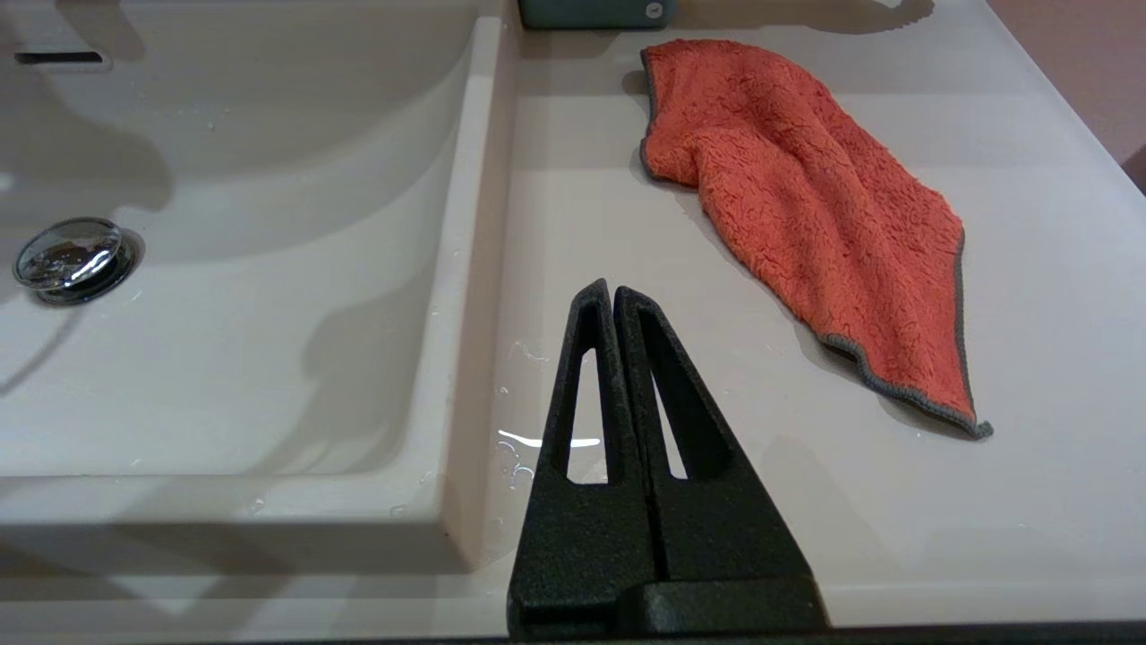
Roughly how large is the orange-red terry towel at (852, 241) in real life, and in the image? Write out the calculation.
Physical span ≈ 24.7 cm
Endpoints: (653, 46), (962, 348)
Span in the image = √((962 - 653)² + (348 - 46)²) = 432 px
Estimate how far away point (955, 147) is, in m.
0.343
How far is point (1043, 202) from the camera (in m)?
0.316
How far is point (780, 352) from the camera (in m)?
0.270
